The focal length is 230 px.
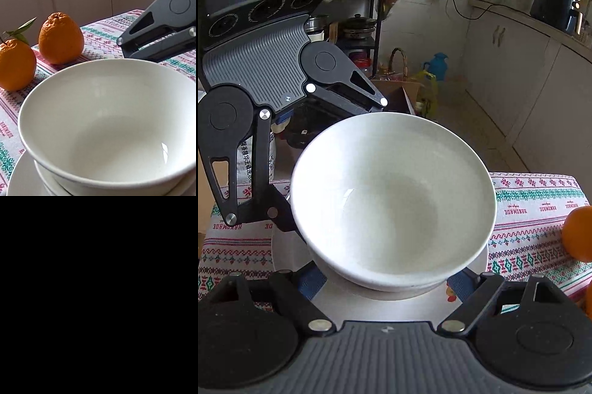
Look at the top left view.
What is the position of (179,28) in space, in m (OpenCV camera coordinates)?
(0.058, -0.054, 0.161)

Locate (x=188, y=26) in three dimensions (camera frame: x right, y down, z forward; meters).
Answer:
(0.064, -0.055, 0.157)

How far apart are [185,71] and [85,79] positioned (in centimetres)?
25.5

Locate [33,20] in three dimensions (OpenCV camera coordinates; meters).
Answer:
(-0.102, -0.124, 0.346)

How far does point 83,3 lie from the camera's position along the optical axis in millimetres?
1169

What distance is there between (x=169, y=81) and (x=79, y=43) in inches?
10.89

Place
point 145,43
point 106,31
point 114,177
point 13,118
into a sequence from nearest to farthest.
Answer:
point 114,177, point 145,43, point 13,118, point 106,31

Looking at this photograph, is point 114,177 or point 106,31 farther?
point 106,31

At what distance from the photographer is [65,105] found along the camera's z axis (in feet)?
0.51

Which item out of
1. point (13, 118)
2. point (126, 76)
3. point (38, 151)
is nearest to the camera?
point (38, 151)

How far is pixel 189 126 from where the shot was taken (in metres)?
0.14

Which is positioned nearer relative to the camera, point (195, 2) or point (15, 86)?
point (195, 2)

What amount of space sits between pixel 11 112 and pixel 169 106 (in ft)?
0.81

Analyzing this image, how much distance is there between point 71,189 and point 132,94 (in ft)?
0.30

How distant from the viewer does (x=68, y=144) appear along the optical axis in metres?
0.15

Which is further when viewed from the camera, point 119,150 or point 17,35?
point 17,35

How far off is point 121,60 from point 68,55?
0.825 ft

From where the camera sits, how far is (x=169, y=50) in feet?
0.55

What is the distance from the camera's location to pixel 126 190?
0.272ft

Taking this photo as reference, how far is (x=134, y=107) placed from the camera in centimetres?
16.6

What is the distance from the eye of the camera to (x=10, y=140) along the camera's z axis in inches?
11.04

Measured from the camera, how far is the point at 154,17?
6.98 inches

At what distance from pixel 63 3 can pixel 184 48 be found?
3.438 feet
